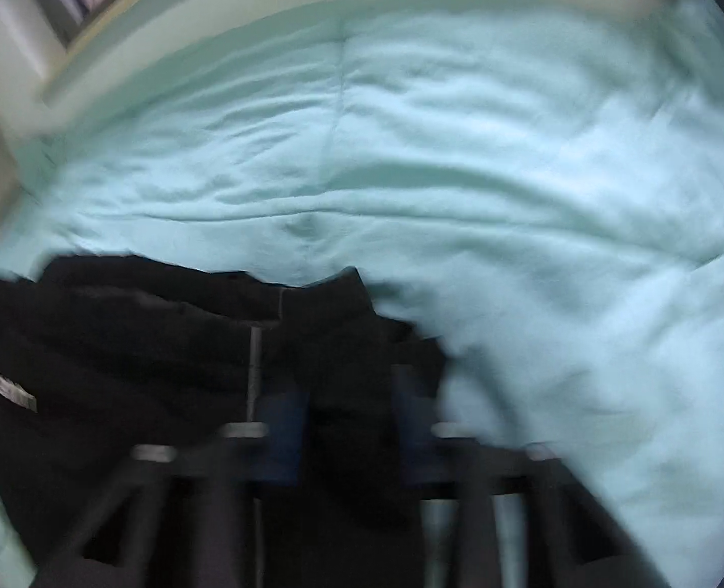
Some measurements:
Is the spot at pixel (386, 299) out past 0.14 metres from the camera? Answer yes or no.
Yes

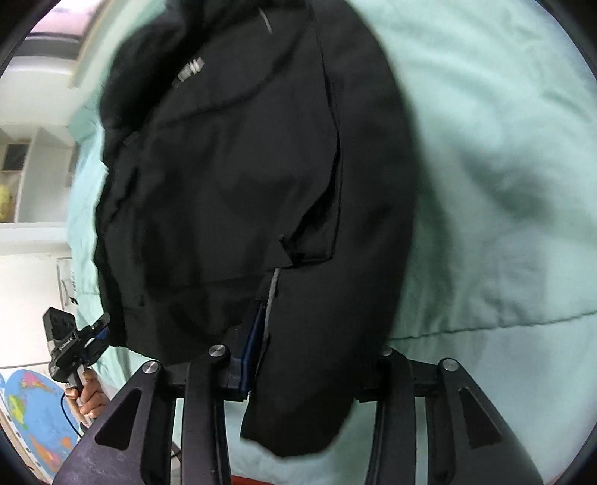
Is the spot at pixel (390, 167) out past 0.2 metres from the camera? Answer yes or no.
No

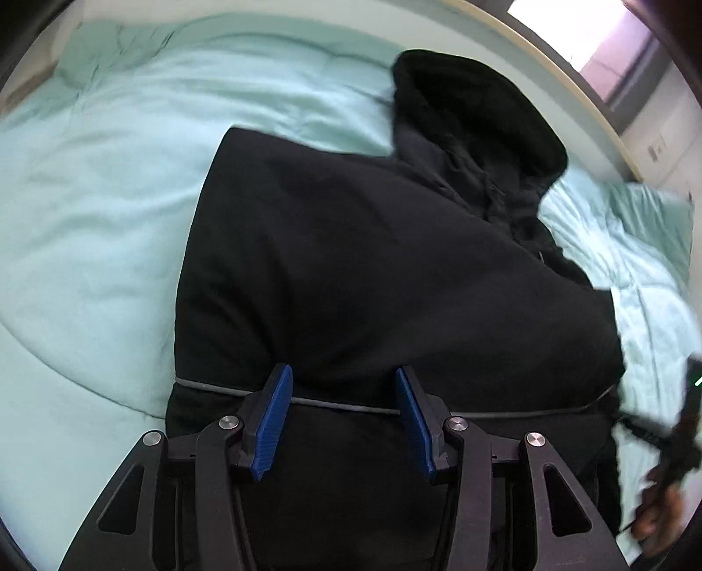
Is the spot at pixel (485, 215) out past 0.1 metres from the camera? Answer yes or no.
Yes

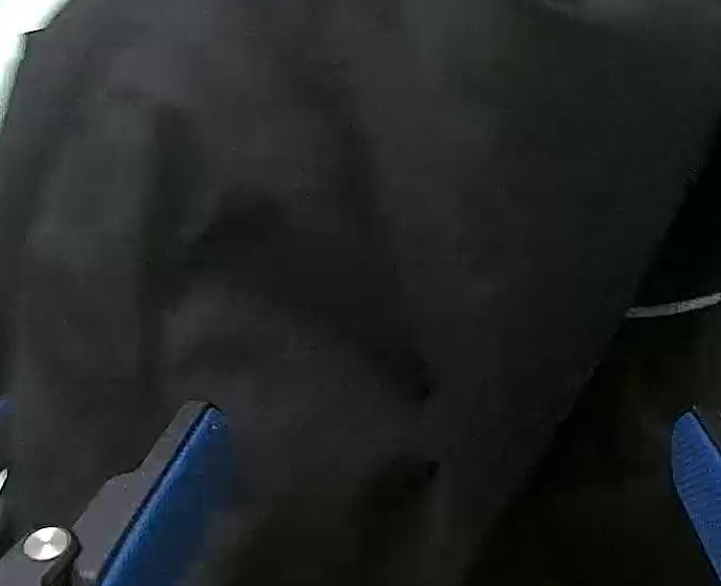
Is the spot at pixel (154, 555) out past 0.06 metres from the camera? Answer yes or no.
Yes

